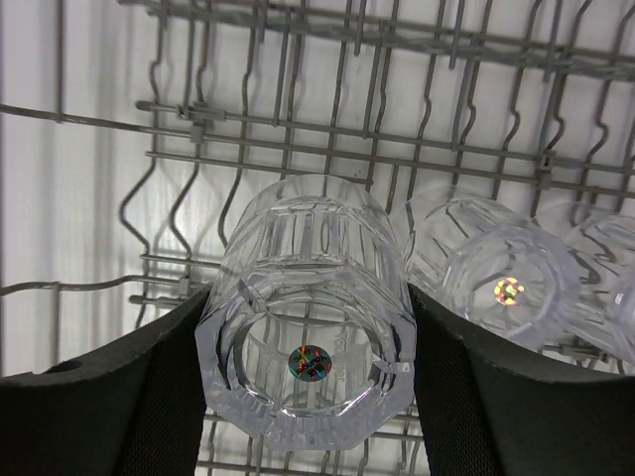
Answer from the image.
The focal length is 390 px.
Q: What is the depth value of the surface at (351, 396)?
A) 0.025 meters
B) 0.111 meters
C) 0.041 meters
D) 0.068 meters
A: B) 0.111 meters
Q: What is the depth value of the surface at (174, 59)?
A) 0.415 meters
B) 0.248 meters
C) 0.148 meters
A: B) 0.248 meters
Q: What is the depth value of the surface at (18, 94)?
A) 0.173 meters
B) 0.254 meters
C) 0.118 meters
D) 0.373 meters
A: B) 0.254 meters
Q: What is the depth value of the surface at (61, 206)?
A) 0.530 meters
B) 0.267 meters
C) 0.135 meters
A: B) 0.267 meters
Q: What is the depth value of the surface at (508, 386)?
A) 0.041 meters
B) 0.064 meters
C) 0.027 meters
D) 0.099 meters
A: A) 0.041 meters
Q: What is the depth value of the surface at (412, 77)?
A) 0.249 meters
B) 0.140 meters
C) 0.444 meters
A: A) 0.249 meters
